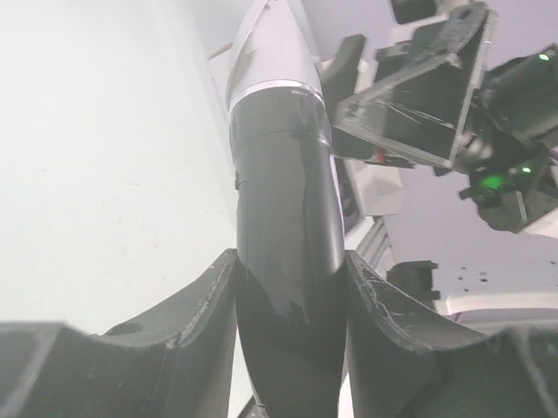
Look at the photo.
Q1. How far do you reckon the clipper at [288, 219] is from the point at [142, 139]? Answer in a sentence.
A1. Taking depth into account, the clipper at [288, 219] and the point at [142, 139] are 26.4cm apart.

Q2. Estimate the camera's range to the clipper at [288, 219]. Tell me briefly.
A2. The clipper at [288, 219] lies at roughly 12.3cm from the camera.

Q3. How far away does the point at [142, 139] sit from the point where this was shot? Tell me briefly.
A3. Measured from the camera, the point at [142, 139] is 34.6cm away.

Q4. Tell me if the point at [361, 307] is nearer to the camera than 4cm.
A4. No

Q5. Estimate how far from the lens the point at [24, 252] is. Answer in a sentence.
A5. From the viewpoint of this photo, the point at [24, 252] is 24.6cm away.

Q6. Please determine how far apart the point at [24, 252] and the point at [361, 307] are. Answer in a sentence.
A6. The distance from the point at [24, 252] to the point at [361, 307] is 23.8cm.

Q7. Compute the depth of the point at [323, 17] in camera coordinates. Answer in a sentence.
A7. In this image, the depth of the point at [323, 17] is roughly 78.4cm.

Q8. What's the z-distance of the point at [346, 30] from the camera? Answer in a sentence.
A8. Judging by eye, the point at [346, 30] is 77.3cm from the camera.

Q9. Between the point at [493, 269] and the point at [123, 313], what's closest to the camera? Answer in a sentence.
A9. Of the point at [493, 269] and the point at [123, 313], the lower depth value goes to the point at [123, 313].

